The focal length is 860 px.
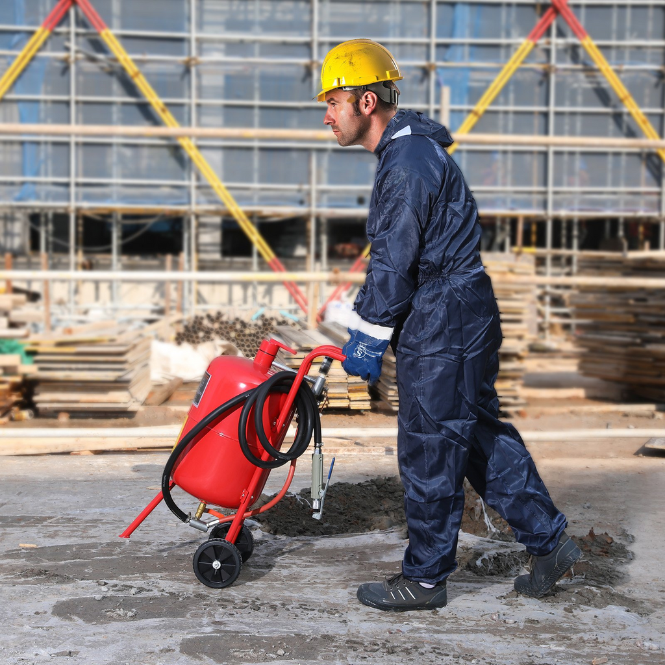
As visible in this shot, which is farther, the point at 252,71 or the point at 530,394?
the point at 252,71

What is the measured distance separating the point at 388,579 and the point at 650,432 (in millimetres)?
2929

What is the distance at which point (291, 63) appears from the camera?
53.2ft

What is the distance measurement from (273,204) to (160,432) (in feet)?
38.2

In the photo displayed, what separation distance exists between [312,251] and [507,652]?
1369 centimetres

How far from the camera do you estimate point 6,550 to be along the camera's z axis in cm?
331

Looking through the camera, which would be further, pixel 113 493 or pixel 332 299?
pixel 332 299

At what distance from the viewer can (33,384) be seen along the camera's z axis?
8.76 metres

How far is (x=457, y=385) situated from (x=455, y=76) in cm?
1471

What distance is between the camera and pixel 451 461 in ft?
9.21

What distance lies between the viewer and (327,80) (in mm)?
2939

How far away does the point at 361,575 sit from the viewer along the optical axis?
124 inches

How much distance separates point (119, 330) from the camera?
936 cm

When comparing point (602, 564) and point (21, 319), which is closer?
point (602, 564)

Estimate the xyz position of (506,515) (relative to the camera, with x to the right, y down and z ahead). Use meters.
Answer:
(0.60, 0.64, 2.98)

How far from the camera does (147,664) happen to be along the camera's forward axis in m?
2.38

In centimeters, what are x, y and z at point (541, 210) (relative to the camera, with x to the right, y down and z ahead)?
(406, -237, 1672)

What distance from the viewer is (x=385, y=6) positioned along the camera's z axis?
1639 cm

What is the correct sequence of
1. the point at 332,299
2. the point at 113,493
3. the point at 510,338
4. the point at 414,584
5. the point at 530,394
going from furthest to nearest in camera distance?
the point at 332,299
the point at 530,394
the point at 510,338
the point at 113,493
the point at 414,584

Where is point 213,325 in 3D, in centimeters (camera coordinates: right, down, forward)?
(-176, -11, 1276)

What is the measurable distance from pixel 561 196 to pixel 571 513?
45.0ft

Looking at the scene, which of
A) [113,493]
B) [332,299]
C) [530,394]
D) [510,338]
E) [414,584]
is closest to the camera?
[414,584]

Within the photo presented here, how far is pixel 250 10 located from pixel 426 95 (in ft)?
12.2
